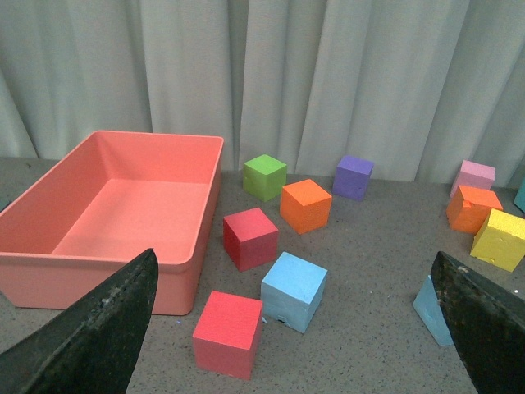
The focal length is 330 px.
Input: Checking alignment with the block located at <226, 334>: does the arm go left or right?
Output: left
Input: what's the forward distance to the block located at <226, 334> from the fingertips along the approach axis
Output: Still 0.135 m.
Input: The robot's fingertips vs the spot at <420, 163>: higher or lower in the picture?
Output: In the picture, the robot's fingertips appear lower than the spot at <420, 163>.
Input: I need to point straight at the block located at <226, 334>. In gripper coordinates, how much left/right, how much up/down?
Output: It's 0.045 m left and 0.207 m down.
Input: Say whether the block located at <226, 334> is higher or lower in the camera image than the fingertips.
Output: In the camera image, the block located at <226, 334> appears lower than the fingertips.
